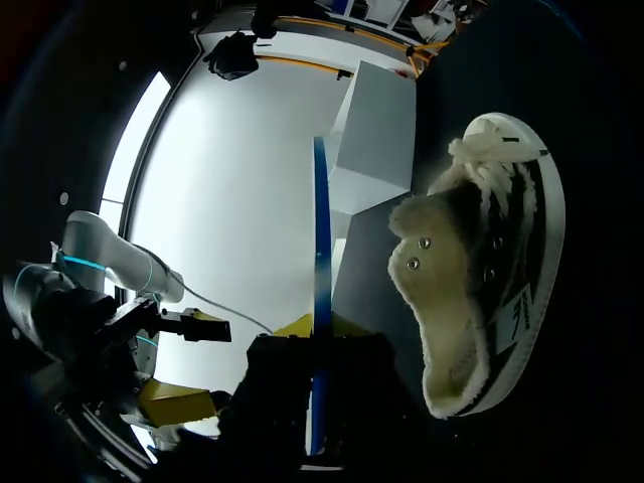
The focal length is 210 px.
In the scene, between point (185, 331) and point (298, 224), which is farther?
point (298, 224)

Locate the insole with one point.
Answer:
[321, 252]

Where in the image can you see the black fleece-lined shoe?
(483, 292)

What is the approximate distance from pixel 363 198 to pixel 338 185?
0.283 ft

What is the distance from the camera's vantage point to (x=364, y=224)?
0.569 m

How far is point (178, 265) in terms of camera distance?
1.461 meters

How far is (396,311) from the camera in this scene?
30.5 centimetres

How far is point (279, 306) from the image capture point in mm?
1586

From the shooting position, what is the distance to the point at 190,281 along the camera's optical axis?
147.7 cm

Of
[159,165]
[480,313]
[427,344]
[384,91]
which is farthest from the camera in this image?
[159,165]

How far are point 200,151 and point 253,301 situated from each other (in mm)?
1327

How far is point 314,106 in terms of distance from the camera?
1.542m

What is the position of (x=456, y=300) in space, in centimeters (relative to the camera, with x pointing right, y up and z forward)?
(9.1, -4.2, 12.0)

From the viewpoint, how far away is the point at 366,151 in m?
0.338

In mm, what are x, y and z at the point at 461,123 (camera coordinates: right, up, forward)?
(192, 162, 216)

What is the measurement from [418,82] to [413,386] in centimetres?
58.2

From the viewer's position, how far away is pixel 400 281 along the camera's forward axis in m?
0.143

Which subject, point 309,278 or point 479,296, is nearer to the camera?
point 479,296

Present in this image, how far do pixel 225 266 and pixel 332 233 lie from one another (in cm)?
87.2
